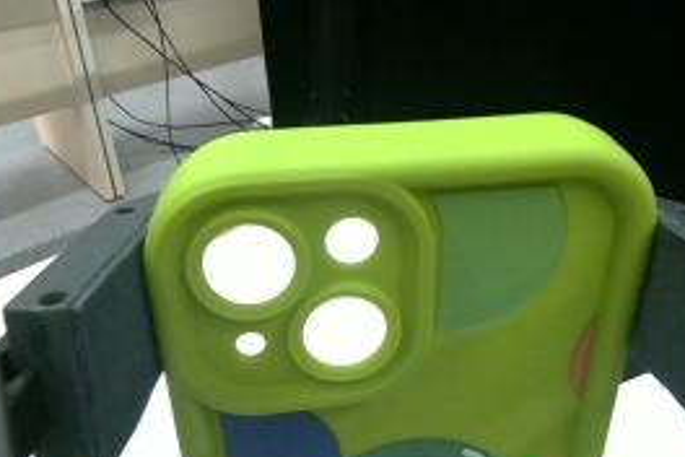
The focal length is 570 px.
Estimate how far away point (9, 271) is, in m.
1.497
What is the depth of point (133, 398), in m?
0.079
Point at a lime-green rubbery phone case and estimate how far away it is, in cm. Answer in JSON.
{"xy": [393, 266], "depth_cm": 8.2}
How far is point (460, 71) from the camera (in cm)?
126.8
